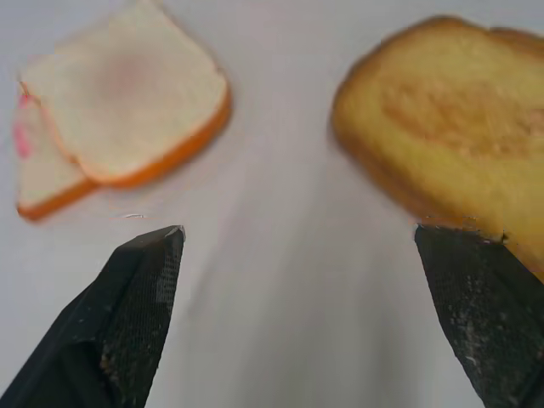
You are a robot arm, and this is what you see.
In the real scene, the spot at (x=371, y=143) and the spot at (x=332, y=252) are separated by 0.055 meters, point to point.
Of the spot at (x=184, y=177) and the spot at (x=240, y=310), the one farther from the camera is the spot at (x=184, y=177).
Checking the spot at (x=332, y=252) against the spot at (x=481, y=334), the one with less depth is the spot at (x=481, y=334).
The spot at (x=371, y=143) lies at roughly 0.158 meters from the camera.
The estimated depth of the spot at (x=154, y=254) from the camera is 0.078 meters.
